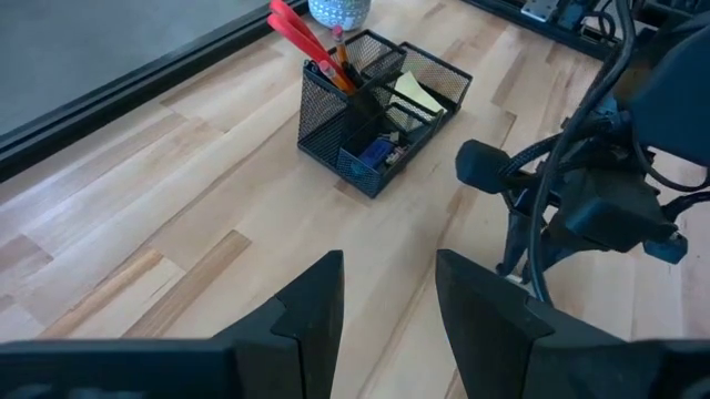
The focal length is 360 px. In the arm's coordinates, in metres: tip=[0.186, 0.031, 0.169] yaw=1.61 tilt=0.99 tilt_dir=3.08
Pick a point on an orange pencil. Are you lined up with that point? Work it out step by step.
Orange pencil: at (341, 51)
Where the gripper would land, going straight down: (333, 379)
Gap right in the image ≈ -0.013 m, after correcting for the viewing angle (in raw pixels, the point is right of the landing spot)
Gap up in the image ≈ 0.254 m
Image right, in the arm's axes = (cos(yaw), sin(yaw)) = (cos(1.61), sin(1.61)) = (-0.039, 0.999)
Image up, in the arm's axes = (-sin(yaw), cos(yaw)) = (-0.999, -0.039)
Move = gap right · image right + gap up · image up = -0.013 · (-0.039, 0.999) + 0.254 · (-0.999, -0.039) = (-0.253, -0.023) m
Goal = tip + move = (0.186, 0.031) + (-0.253, -0.023) = (-0.067, 0.008) m
Distance to move = √((-0.253)² + (-0.023)²) = 0.254 m
Lined up (within 0.02 m)? 0.254 ≥ 0.02, so no
